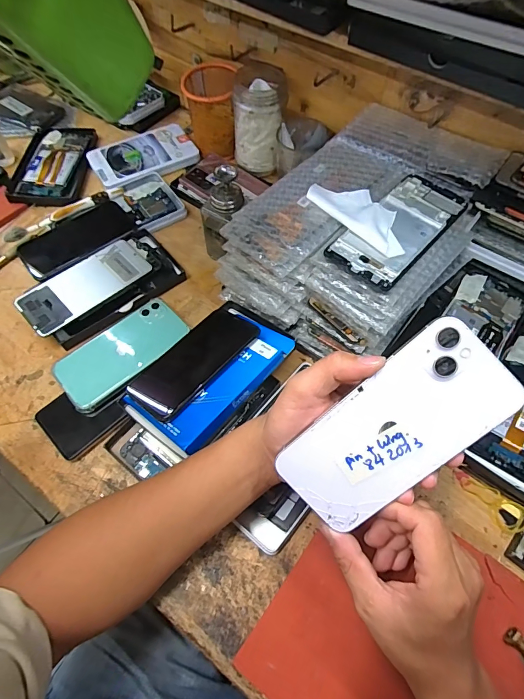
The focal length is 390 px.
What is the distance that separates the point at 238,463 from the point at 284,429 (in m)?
0.05

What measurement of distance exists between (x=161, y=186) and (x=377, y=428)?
1.607 ft

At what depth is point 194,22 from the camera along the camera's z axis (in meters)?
0.56

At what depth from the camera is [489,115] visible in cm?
42.8

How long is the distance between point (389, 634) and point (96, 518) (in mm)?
227

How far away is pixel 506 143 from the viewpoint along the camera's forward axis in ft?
1.44

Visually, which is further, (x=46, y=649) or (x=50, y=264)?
(x=50, y=264)

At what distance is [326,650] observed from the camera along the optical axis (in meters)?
0.31

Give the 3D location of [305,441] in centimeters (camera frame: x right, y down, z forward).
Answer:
(3.1, 6.6, 27.3)

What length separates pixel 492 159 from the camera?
1.385ft

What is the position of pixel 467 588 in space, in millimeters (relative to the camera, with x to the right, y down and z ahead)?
(129, 150, 237)

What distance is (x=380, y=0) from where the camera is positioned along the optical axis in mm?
346

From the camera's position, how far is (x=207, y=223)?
19.29 inches

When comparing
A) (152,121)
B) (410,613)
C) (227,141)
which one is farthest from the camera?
(152,121)

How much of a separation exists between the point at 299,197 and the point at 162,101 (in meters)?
0.43

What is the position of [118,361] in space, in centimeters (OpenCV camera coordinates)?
(-16.1, 1.4, 43.4)

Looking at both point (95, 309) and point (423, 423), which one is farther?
point (95, 309)

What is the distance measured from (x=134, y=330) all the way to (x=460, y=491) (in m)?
0.39

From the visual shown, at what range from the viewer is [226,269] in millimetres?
437

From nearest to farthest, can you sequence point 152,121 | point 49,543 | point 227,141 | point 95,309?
1. point 49,543
2. point 95,309
3. point 227,141
4. point 152,121

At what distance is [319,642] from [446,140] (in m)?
0.53

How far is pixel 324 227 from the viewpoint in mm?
389
